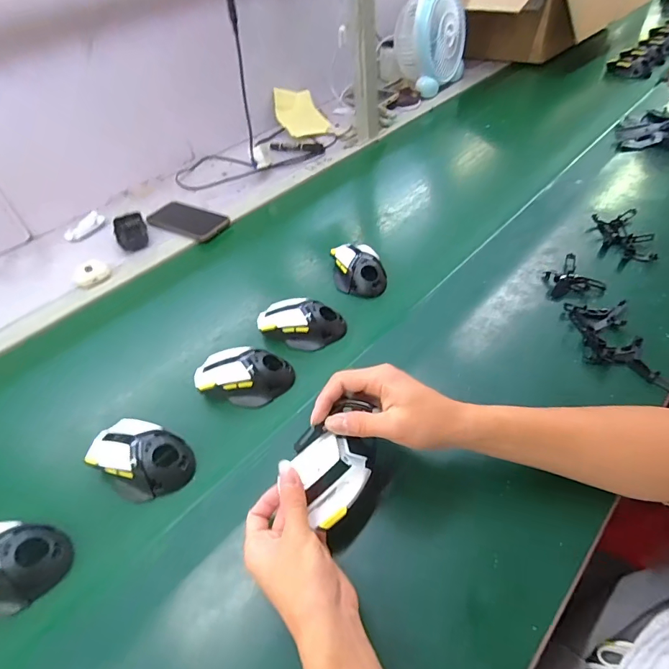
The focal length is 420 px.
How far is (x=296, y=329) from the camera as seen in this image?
546mm

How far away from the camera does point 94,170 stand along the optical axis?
87.5cm

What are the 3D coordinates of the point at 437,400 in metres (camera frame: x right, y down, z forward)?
(0.090, 0.057, 0.366)

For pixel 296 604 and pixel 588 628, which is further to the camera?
pixel 588 628

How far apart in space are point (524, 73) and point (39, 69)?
115.2cm

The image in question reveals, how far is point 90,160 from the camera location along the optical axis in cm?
86.1

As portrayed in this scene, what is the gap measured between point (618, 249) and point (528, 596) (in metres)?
0.50

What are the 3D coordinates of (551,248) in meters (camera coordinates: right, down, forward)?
(0.331, -0.131, 0.642)

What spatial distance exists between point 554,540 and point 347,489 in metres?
0.21

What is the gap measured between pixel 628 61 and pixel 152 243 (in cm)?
122.2

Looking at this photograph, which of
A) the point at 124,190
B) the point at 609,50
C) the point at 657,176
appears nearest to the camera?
the point at 657,176

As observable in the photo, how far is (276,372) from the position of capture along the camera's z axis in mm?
504

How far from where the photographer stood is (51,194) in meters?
0.82

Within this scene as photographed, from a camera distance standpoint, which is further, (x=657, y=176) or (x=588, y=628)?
(x=657, y=176)

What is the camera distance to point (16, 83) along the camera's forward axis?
0.74 meters

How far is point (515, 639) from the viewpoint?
1.143 ft

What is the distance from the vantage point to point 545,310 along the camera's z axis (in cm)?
59.7

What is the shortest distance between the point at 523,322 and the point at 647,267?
0.18 metres

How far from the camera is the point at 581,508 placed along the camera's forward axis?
0.42 metres

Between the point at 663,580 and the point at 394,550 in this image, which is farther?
the point at 663,580

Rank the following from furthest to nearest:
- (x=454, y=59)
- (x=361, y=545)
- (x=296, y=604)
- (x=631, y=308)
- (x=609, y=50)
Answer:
(x=609, y=50), (x=454, y=59), (x=631, y=308), (x=361, y=545), (x=296, y=604)

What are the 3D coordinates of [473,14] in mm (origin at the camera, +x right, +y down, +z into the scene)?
(352, -811, 1064)

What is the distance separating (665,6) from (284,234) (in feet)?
4.87
